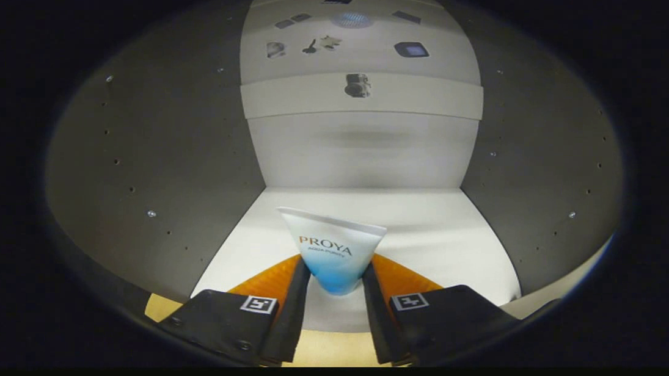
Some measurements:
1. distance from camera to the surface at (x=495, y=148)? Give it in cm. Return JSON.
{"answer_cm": 21.5}
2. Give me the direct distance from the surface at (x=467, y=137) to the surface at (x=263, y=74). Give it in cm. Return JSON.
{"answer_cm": 35.3}
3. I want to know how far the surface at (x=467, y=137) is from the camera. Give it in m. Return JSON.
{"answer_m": 0.270}
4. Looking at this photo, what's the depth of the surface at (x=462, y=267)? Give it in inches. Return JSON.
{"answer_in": 7.0}
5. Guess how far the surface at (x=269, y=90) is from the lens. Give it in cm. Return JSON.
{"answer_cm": 27.1}
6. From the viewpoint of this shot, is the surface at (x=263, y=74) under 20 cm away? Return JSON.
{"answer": false}
